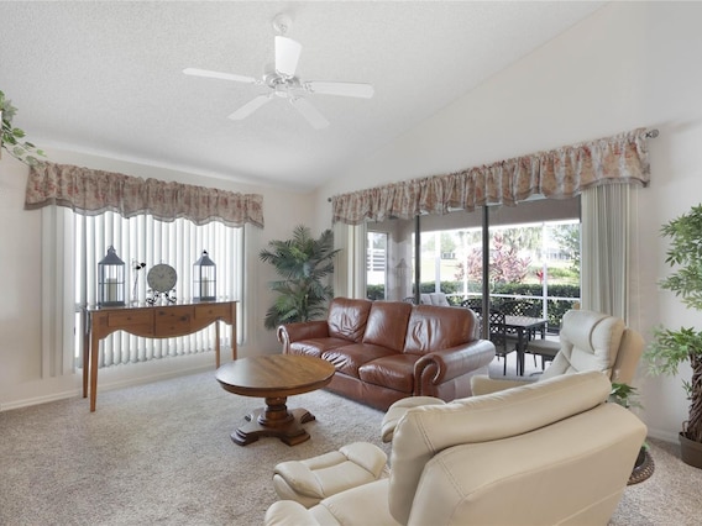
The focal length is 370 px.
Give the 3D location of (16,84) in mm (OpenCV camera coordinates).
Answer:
(-2447, -1308, 2757)

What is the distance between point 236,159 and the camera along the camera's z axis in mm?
4354

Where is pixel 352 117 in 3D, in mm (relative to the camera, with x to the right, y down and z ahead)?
(22, -1531, 3930)

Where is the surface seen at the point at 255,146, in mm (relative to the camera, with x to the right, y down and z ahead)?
(-1059, -1295, 4144)

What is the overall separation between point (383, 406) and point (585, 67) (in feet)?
10.8

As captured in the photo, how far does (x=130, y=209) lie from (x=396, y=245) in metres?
3.01

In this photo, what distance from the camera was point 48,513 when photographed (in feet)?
6.24

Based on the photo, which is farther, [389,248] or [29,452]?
[389,248]

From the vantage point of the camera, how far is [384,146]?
15.1ft

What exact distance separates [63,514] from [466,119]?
4288 millimetres

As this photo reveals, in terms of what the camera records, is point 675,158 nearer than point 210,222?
Yes

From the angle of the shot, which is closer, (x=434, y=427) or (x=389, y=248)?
(x=434, y=427)

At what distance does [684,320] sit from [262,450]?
311cm

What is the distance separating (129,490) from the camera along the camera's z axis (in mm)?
2080

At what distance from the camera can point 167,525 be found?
5.89 feet

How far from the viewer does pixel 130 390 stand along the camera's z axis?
12.4 feet

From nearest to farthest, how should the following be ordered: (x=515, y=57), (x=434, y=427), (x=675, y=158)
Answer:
(x=434, y=427)
(x=675, y=158)
(x=515, y=57)

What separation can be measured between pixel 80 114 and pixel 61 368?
7.72ft

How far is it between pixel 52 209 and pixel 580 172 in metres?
4.69

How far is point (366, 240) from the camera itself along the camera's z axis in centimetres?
496

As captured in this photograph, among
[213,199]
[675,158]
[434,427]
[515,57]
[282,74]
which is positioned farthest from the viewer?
[213,199]

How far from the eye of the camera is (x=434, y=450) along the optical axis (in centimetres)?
81

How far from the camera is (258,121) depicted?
147 inches
